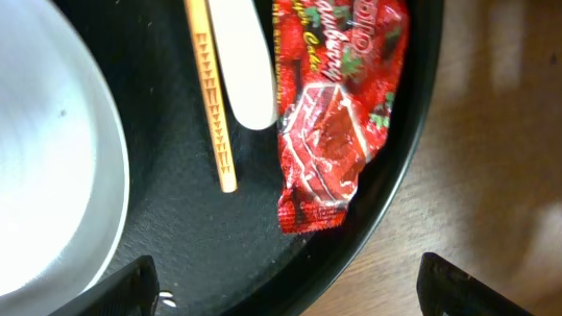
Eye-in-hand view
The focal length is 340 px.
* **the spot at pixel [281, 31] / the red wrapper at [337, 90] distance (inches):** 1.4
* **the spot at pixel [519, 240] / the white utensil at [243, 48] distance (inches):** 8.2
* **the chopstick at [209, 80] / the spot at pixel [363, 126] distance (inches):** 2.8
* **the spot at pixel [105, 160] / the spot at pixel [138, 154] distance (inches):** 0.5
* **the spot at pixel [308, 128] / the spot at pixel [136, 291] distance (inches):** 3.8
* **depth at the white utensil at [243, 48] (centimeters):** 14.2
